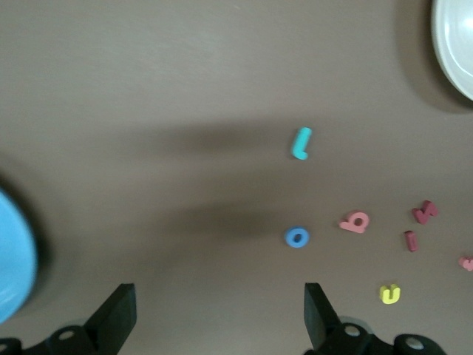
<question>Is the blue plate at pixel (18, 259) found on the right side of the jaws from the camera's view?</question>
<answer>no</answer>
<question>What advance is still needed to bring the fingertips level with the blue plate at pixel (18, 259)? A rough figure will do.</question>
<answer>The blue plate at pixel (18, 259): 12 cm.</answer>
